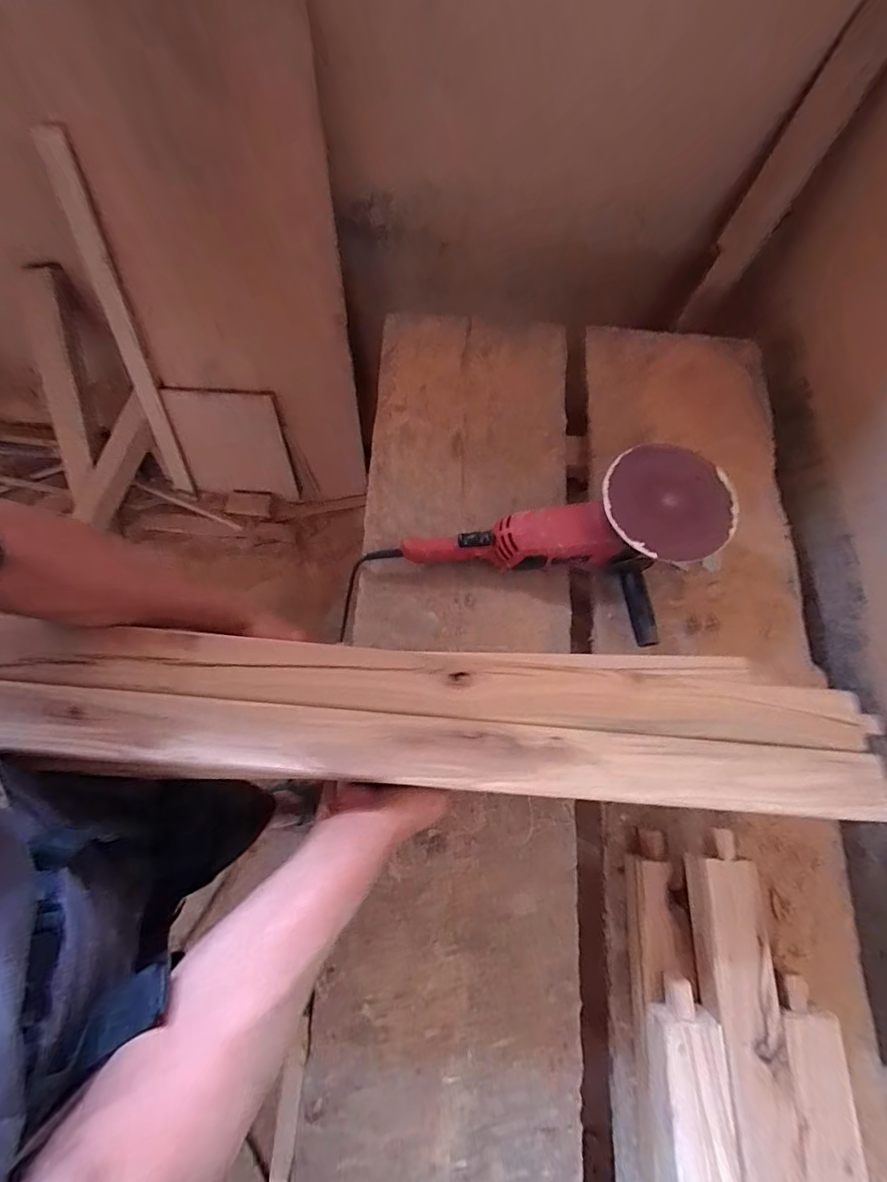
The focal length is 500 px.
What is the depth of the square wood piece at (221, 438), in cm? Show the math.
Opposite edges: (161, 390), (298, 498)
Real span ~ 51.5 cm
Span in the image = sqrt((298 - 161)**2 + (498 - 390)**2) = 174 px
Depth = focal length * real span / span in the image = 500 * 51.5 / 174 = 148.0 cm
